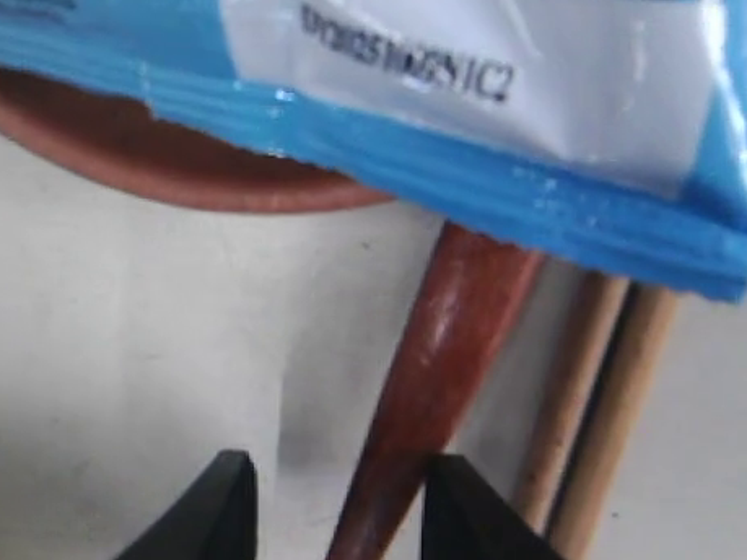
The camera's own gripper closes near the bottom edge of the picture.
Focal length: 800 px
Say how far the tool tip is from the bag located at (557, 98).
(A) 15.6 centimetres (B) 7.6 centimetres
(B)
